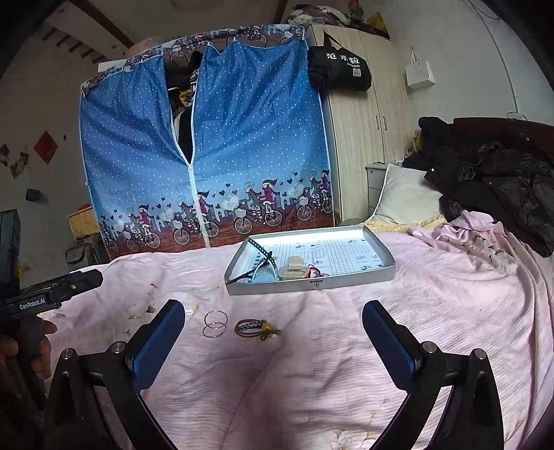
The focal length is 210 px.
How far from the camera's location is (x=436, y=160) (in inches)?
24.35

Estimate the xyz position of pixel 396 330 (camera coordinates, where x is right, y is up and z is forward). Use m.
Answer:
(0.053, -0.038, 0.074)

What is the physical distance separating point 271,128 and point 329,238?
73.2 centimetres

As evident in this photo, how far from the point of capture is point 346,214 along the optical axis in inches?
52.63

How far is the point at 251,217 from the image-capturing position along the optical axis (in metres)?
1.168

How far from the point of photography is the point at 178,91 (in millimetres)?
918

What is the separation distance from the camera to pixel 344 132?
1.138m

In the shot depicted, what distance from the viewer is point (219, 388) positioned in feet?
0.687

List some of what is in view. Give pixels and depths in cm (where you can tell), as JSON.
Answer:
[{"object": "beaded bracelet", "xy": [256, 328]}, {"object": "pink bedspread", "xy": [312, 381], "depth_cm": 21.8}, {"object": "tray", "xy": [312, 284], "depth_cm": 39.2}]

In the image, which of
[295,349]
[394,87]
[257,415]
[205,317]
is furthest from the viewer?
[394,87]

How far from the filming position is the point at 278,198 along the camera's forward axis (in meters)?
1.154

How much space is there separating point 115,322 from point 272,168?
0.993m

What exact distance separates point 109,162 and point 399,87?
202.5cm

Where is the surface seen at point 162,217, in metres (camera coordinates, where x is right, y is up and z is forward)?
(-0.633, 0.139, 1.099)

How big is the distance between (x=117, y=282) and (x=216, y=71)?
1112 mm

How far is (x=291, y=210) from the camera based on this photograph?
3.942 feet

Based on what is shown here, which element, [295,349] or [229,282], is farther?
[229,282]

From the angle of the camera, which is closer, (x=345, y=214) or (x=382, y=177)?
(x=382, y=177)
